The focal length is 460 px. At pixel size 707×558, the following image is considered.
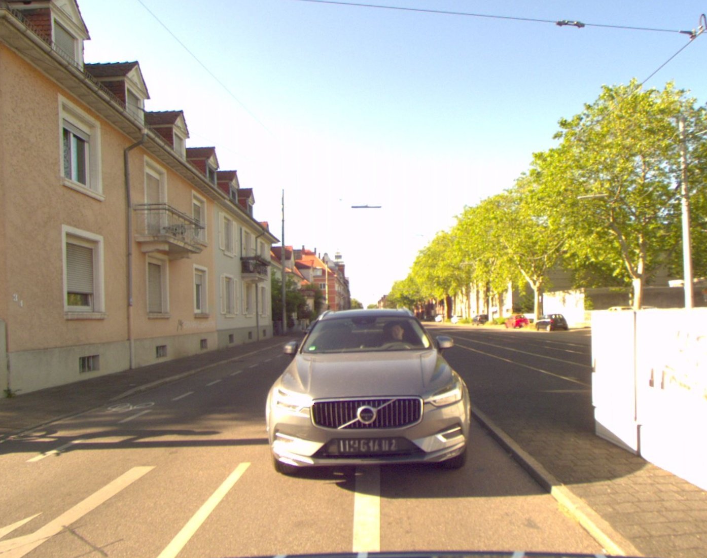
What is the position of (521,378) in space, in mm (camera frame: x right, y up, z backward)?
(3901, -2343, -10495)

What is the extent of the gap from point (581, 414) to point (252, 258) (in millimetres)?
22658

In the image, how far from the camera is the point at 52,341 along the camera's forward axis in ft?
35.2

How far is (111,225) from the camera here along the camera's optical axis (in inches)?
531

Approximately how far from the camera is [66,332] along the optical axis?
11226 mm

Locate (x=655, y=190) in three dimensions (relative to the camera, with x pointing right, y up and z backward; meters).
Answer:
(20.59, 5.89, -31.74)

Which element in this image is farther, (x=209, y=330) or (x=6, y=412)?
(x=209, y=330)

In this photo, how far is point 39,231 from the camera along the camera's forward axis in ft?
34.7

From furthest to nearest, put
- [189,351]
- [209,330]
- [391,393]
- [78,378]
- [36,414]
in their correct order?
[209,330]
[189,351]
[78,378]
[36,414]
[391,393]

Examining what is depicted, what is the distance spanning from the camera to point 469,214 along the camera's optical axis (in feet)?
189

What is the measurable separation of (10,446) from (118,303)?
7.45 meters

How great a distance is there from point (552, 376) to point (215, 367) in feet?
34.8

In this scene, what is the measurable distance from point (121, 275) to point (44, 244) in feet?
10.7

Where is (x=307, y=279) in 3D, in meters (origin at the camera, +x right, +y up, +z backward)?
(-7.72, -0.39, -77.29)

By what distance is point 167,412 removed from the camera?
862 centimetres

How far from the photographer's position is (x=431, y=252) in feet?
253

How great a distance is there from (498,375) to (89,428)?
8.64 m

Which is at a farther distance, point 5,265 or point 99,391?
point 99,391

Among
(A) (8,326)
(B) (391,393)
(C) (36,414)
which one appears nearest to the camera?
(B) (391,393)

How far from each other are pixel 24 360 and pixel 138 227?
6.19 metres

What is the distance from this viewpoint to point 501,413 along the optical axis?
22.9 ft

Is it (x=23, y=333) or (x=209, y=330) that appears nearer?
(x=23, y=333)

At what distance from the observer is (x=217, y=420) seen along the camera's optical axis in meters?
7.69
